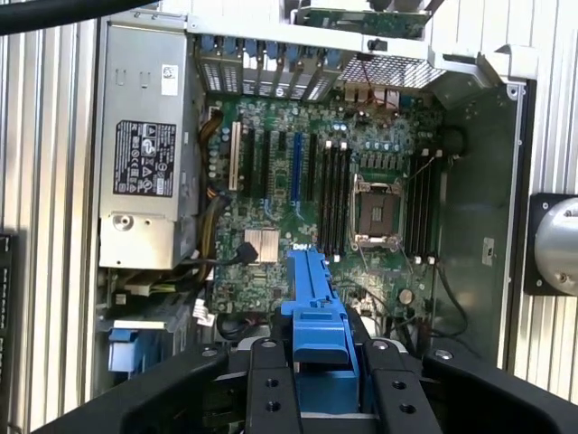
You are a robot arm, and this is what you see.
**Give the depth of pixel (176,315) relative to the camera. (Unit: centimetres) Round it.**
That's 36cm.

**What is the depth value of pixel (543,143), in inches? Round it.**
Roughly 21in from the viewpoint.

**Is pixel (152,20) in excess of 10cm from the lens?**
yes

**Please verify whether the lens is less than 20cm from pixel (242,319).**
no

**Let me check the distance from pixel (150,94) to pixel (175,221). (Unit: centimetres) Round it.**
I get 11cm.

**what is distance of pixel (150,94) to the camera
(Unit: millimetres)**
308mm or so.

